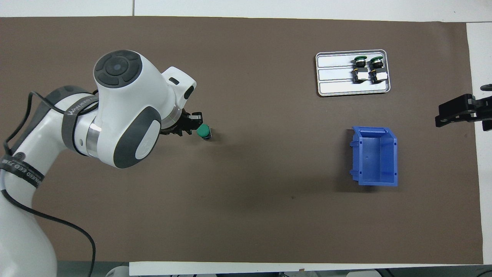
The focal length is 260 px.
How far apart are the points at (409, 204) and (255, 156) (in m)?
0.52
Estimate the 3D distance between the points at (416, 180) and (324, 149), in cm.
31.0
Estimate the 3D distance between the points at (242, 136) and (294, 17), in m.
0.44
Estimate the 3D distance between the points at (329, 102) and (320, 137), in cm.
11.8
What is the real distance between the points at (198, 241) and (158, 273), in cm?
15.6
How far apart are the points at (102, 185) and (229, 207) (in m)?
0.41
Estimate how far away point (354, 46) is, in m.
0.88
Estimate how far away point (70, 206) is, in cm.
82.7
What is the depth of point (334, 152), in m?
0.85
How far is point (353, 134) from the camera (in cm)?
84.0
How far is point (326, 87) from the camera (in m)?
0.87
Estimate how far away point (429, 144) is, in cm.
84.9
